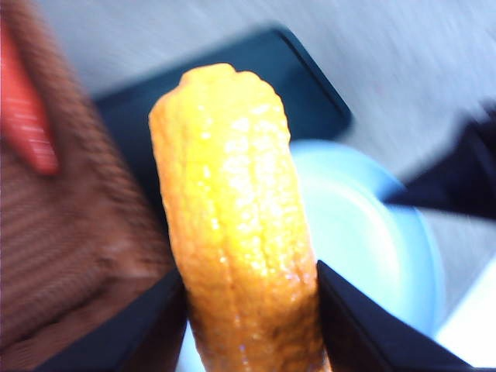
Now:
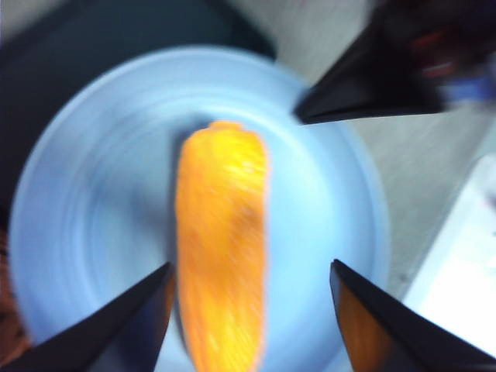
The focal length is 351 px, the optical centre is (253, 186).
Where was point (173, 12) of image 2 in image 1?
[280, 73]
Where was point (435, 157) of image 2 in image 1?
[469, 235]
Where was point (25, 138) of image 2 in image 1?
hidden
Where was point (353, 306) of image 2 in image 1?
on the gripper
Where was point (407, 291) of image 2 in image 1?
hidden
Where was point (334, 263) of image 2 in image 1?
on the gripper
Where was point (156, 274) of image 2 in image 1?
on the gripper
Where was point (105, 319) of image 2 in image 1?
on the gripper
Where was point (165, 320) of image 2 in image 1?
on the gripper
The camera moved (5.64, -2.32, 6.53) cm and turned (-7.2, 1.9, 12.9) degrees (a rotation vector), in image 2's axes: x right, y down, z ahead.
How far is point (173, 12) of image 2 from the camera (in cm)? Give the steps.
Match in image 1: (280, 73)
Lens distortion: small
Without the rotation = (280, 73) rotated by (7.2, -1.9, -12.9) degrees = (237, 20)
Parallax in x = 237 - 173 = 64 px
Pixels from centre = 237 - 253 = -16 px
Depth = (focal length * move right - pixels from centre * move ahead) / parallax = (351 * 5.64 - (-16) * 6.53) / 64 = (1979.64 - (-104.48)) / 64 = 2084.12 / 64 = 32.6 cm
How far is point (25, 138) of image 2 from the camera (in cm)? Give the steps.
Match in image 1: hidden, so can't triangulate
Depth by eye ~ 26.3 cm
